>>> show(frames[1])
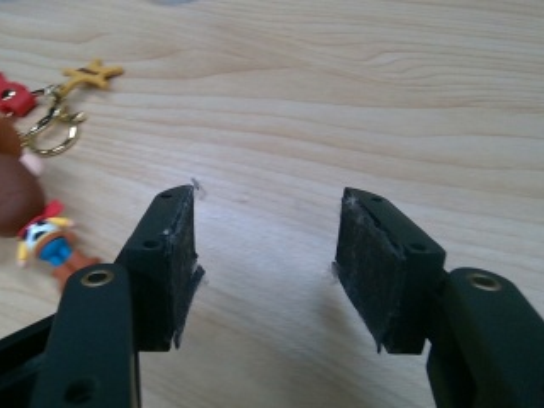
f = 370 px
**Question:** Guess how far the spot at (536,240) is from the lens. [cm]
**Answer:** approximately 13.0 cm

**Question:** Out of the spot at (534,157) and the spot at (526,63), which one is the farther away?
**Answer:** the spot at (526,63)

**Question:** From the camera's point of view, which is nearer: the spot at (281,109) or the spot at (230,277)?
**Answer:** the spot at (230,277)

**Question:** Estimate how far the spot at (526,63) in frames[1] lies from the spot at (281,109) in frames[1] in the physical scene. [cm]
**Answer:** approximately 11.3 cm

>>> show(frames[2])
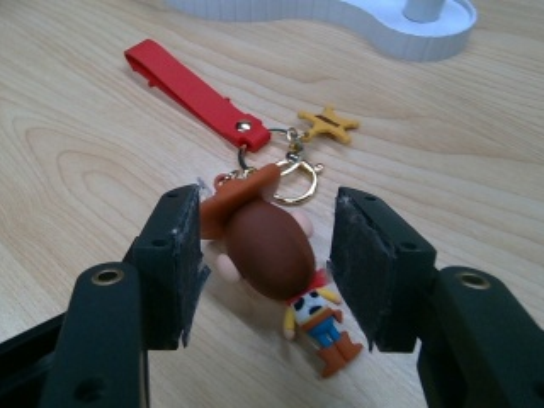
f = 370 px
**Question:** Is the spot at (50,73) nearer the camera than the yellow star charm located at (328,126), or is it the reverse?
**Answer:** the yellow star charm located at (328,126)

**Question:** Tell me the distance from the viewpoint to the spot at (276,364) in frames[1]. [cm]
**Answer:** approximately 10.9 cm

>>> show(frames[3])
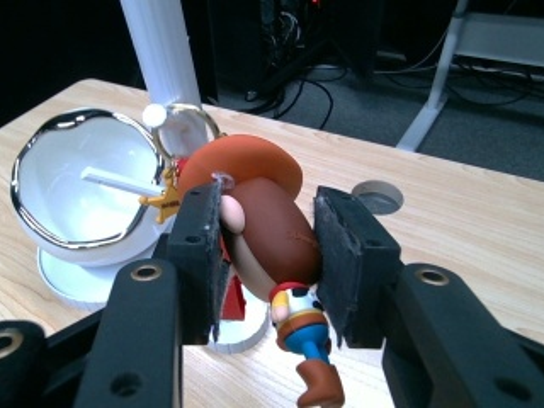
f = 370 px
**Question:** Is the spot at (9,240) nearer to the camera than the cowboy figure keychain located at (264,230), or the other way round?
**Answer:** the cowboy figure keychain located at (264,230)

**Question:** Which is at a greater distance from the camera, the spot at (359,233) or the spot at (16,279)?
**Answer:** the spot at (16,279)

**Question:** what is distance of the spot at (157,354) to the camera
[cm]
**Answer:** approximately 5.0 cm

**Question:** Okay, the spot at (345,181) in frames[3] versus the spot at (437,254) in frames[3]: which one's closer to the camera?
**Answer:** the spot at (437,254) in frames[3]

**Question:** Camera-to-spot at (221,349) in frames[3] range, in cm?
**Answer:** approximately 26.8 cm

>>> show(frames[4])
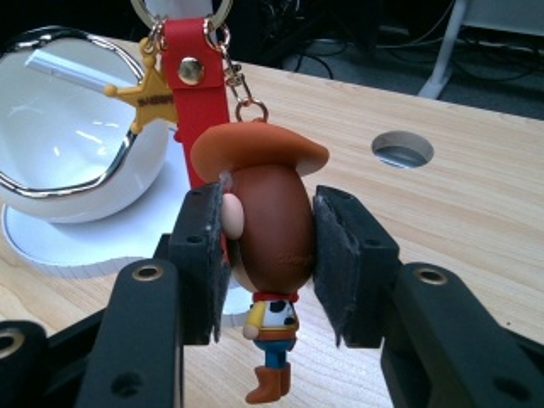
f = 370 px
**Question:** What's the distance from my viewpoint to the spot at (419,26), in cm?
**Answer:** approximately 174.2 cm

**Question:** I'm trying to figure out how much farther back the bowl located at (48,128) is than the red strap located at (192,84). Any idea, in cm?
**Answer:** approximately 11.0 cm

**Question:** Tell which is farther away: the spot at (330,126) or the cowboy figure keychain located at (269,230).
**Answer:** the spot at (330,126)

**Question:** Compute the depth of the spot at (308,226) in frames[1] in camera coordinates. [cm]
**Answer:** approximately 13.3 cm

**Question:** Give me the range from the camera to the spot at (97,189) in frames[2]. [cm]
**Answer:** approximately 16.2 cm

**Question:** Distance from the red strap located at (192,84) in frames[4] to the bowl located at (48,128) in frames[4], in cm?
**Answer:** approximately 17.8 cm

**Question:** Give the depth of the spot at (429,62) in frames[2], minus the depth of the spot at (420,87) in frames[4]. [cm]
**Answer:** -130.7 cm

